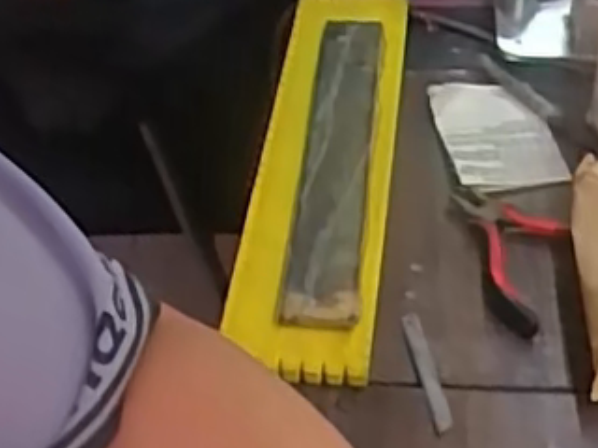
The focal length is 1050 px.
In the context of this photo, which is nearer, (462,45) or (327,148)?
(327,148)

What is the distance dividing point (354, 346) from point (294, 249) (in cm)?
8.0

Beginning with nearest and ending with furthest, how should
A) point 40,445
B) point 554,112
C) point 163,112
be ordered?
1. point 40,445
2. point 554,112
3. point 163,112

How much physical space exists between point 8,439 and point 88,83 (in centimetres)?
64.2

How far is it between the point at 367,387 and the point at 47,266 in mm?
223

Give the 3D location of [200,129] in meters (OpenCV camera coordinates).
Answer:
(-0.088, -0.085, 0.948)

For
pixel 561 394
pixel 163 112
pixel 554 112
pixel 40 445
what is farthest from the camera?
pixel 163 112

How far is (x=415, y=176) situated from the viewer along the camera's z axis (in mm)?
654

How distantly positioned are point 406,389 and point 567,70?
28.8cm

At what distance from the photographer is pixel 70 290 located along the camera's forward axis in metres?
0.364

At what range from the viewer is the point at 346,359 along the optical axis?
1.782ft

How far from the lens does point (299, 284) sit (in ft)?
1.875

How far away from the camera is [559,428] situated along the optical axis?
1.700 feet

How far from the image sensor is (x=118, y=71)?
930 millimetres

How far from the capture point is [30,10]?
3.120ft

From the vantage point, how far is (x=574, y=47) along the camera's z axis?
0.716 m

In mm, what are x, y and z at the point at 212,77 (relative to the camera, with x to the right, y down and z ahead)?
(-79, -133, 953)

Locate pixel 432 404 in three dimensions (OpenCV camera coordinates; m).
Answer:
(0.068, 0.091, 0.532)

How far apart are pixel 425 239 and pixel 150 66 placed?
407mm

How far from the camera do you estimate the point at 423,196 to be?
2.098 ft

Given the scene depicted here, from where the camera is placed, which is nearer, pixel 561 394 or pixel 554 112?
pixel 561 394

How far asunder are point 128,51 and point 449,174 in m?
0.385
